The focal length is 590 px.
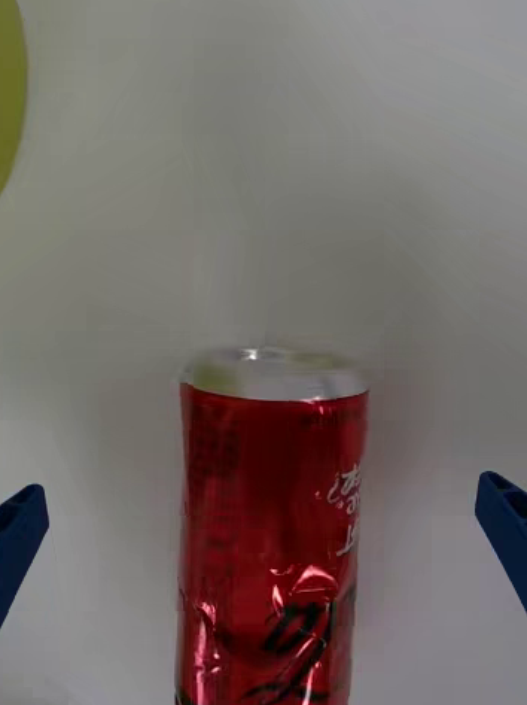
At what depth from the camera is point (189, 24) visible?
18.1 centimetres

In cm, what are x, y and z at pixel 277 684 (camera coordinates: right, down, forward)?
(0.4, 8.5, 15.2)

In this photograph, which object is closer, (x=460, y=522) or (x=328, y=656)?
(x=328, y=656)

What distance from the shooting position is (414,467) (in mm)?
188

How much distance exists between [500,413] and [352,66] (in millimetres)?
116

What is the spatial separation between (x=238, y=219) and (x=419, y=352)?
0.07 m

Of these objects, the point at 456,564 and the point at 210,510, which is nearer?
the point at 210,510

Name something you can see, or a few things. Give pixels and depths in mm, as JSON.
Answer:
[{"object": "red can", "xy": [270, 570], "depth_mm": 148}]

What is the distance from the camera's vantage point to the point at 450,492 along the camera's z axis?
0.19 metres

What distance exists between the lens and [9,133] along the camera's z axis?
19.3 centimetres

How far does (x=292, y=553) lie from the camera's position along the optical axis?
148 mm

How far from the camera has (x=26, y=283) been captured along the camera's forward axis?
0.674 ft

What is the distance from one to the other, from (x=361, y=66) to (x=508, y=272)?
77mm

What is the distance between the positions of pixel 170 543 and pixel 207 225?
0.365 feet

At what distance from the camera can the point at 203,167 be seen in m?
0.19

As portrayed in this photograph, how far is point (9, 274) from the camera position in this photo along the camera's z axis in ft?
0.68

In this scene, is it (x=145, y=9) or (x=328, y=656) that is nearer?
(x=328, y=656)

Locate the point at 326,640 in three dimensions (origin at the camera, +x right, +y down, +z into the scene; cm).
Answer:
(1.6, 7.4, 15.4)
